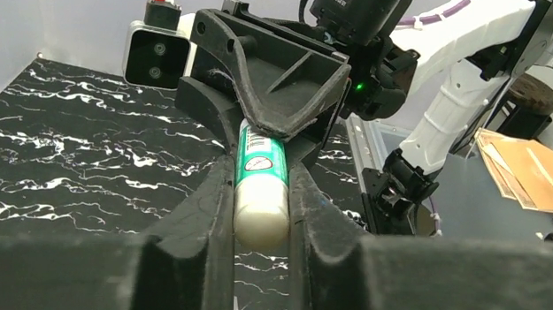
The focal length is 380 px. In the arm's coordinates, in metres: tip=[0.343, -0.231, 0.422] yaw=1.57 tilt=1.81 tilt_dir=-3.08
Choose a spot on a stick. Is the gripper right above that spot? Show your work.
Stick: pixel (262, 191)
Spot straight below the gripper: below the image
Offset right in the image ≈ -0.004 m
Offset up in the image ≈ -0.028 m (measured parallel to the ground, though from here the point appears above the landing spot)
Image right, in the arm's axes = (cos(yaw), sin(yaw)) = (cos(1.57), sin(1.57)) = (0.001, 1.000)
Image up, in the arm's axes = (-sin(yaw), cos(yaw)) = (-1.000, 0.001)
Move = offset right × image right + offset up × image up = -0.004 × (0.001, 1.000) + (-0.028) × (-1.000, 0.001) = (0.028, -0.004) m
Goal = tip + move = (0.343, -0.231) + (0.028, -0.004) = (0.371, -0.235) m
Distance to move = √(0.028² + (-0.004)²) = 0.028 m
Lined up (within 0.02 m)? 0.028 ≥ 0.02, so no
